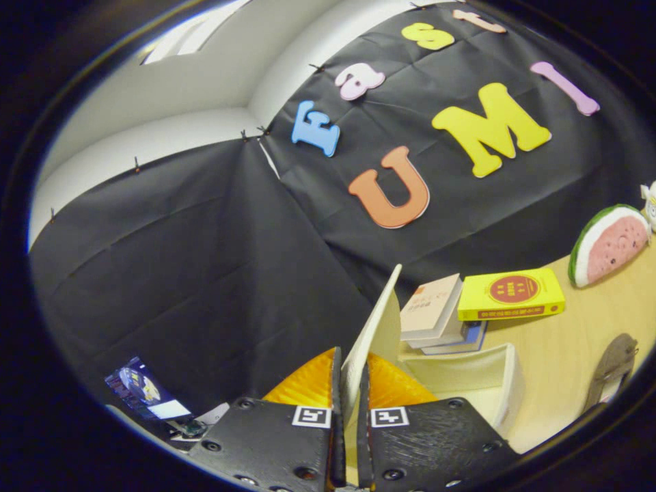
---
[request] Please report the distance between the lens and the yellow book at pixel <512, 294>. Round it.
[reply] 14 inches.
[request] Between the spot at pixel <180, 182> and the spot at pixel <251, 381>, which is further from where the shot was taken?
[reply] The spot at pixel <180, 182>.
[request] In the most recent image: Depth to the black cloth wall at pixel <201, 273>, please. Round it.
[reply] 32 inches.
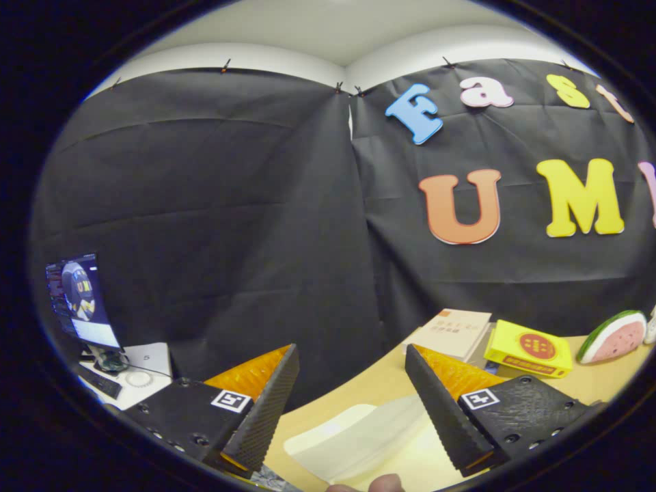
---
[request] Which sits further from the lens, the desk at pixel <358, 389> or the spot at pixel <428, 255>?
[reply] The spot at pixel <428, 255>.
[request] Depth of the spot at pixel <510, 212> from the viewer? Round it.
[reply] 21 inches.
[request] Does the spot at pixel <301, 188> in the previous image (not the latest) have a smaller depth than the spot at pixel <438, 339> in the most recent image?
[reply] No.
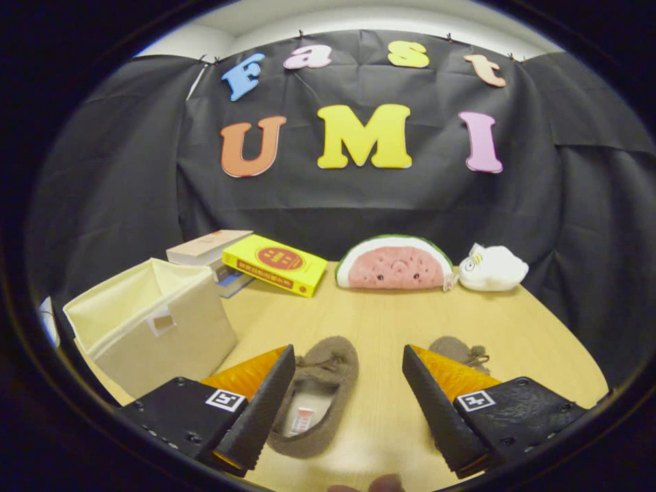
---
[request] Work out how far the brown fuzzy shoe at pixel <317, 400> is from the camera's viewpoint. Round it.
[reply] 9 inches.
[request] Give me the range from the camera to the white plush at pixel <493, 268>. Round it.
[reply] 16 inches.
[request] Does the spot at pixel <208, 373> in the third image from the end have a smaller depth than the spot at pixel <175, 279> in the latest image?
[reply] No.
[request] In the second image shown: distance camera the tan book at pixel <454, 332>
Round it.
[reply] 17 inches.
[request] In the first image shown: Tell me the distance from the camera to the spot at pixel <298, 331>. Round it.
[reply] 34 inches.
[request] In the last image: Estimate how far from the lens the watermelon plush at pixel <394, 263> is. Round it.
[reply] 20 inches.
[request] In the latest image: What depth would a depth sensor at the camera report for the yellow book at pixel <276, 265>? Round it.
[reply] 21 inches.
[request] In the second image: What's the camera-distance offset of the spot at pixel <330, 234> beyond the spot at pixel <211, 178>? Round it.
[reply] 8 inches.
